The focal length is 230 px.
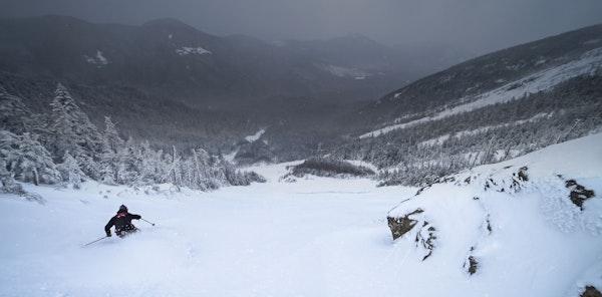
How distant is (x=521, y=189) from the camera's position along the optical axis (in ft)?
27.6

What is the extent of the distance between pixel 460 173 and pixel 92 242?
17515mm

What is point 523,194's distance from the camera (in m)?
8.27

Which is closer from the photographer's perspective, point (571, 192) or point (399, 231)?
point (571, 192)

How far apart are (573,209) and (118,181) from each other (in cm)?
3308

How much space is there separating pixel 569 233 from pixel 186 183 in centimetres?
4019

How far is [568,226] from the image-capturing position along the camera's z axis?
657cm

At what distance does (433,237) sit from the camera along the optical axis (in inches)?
384

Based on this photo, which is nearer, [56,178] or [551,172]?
[551,172]

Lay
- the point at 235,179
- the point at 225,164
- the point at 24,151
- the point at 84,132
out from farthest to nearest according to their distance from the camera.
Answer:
the point at 225,164, the point at 235,179, the point at 84,132, the point at 24,151

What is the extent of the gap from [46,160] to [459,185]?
2760 cm

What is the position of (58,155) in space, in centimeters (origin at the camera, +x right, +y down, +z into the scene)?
(-2643, 71, 2538)

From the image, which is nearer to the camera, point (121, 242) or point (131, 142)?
point (121, 242)

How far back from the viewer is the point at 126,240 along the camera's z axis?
10297 mm

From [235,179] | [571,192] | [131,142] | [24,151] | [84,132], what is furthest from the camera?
[235,179]

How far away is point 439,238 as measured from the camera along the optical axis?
959cm

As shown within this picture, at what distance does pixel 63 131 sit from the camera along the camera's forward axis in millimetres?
25812

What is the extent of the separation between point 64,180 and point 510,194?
2924cm

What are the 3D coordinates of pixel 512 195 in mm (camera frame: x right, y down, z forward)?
(7852, 1734, 8648)

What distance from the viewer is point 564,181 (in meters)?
7.43

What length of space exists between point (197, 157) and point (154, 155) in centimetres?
789

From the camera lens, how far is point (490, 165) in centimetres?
1140

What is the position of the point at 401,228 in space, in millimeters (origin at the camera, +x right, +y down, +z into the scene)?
(5090, 4026, 11742)
